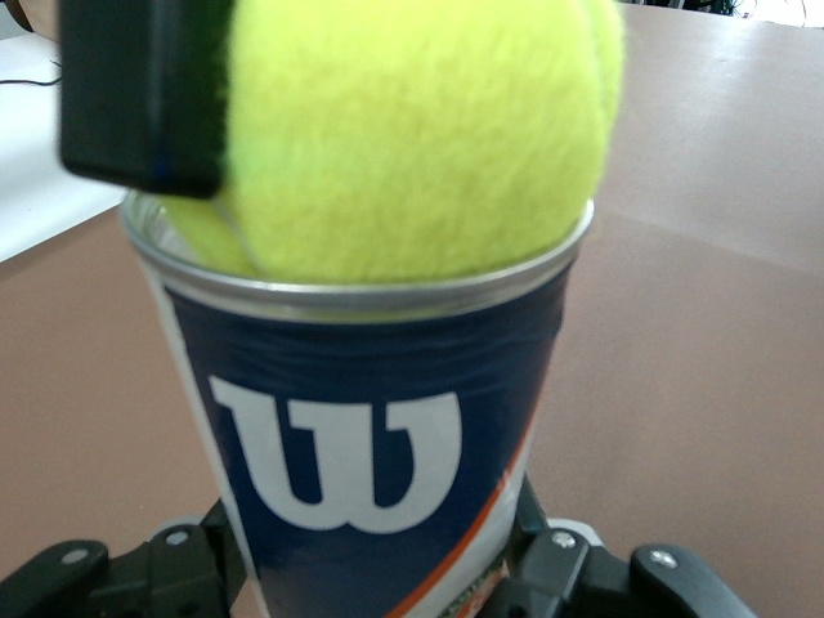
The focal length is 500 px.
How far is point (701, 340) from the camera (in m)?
0.33
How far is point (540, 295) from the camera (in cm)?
7.2
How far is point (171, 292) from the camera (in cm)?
6.7
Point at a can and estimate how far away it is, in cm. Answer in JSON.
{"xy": [374, 438], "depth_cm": 7.5}
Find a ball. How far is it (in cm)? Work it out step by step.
Location: (412, 128)
Edge pixels: (225, 142), (608, 142)
Size in the image = 608 - 225 = 383 px
True size ~ 4.7 cm
Distance from the camera = focal length * true size / size in the image = 500 * 4.7 / 383 = 6.1 cm
